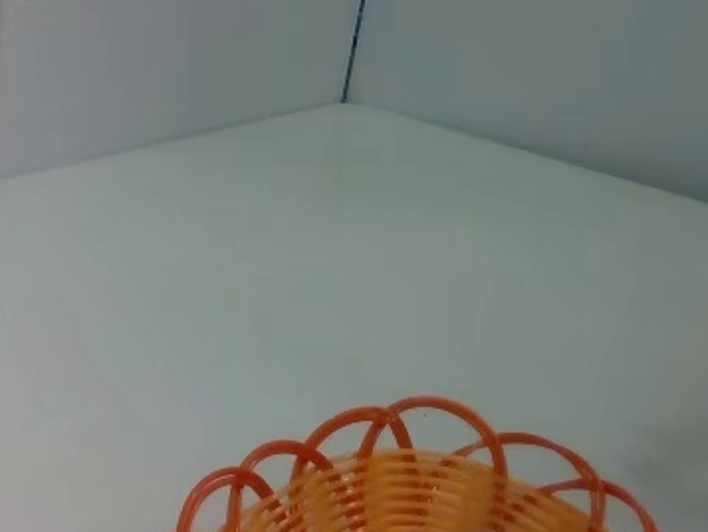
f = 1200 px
closer to viewer the surface at [185, 104] vs the surface at [451, 263]	The surface at [451, 263].
Distance (the surface at [260, 205], the surface at [185, 104])	11cm.
depth of the surface at [260, 205]	63cm.
